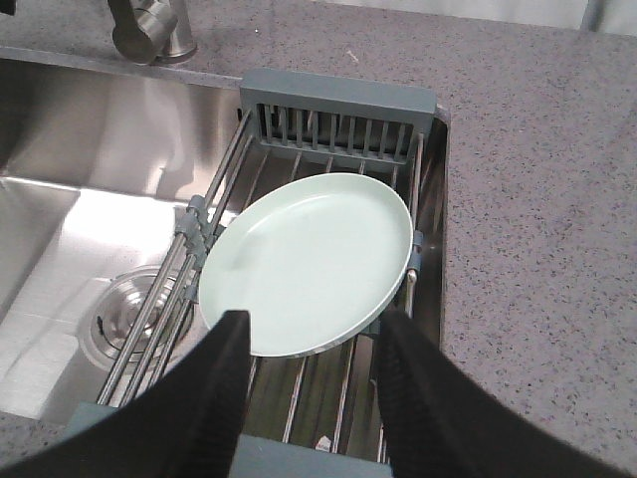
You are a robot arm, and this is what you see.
**What is the distance between the camera and the steel faucet at column 149, row 30? Round it.**
43 cm

**What is the distance between the camera and the pale mint-green plate at column 309, row 261? Round it.**
38 cm

**What is the distance between the camera and the drying rack at column 337, row 100? Round it.**
45 cm

**What is the distance between the camera and the round drain at column 128, row 309? Round it.**
53 cm

**What is the distance between the camera and the surface at column 200, row 40? Round it.**
51 cm

**What is the distance between the camera and the surface at column 353, row 123? Round it.**
46 cm

